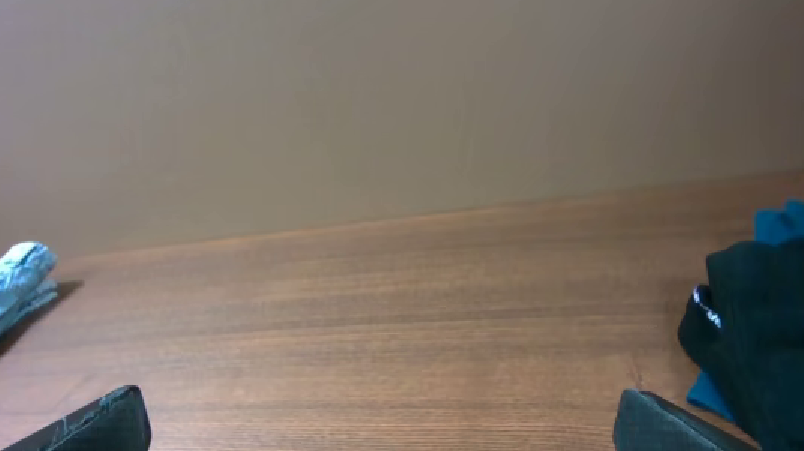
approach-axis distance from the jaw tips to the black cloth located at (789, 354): 15.5 centimeters
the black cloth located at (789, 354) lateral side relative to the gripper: right
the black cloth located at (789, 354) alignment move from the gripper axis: right 23.0 centimeters, then down 10.9 centimeters
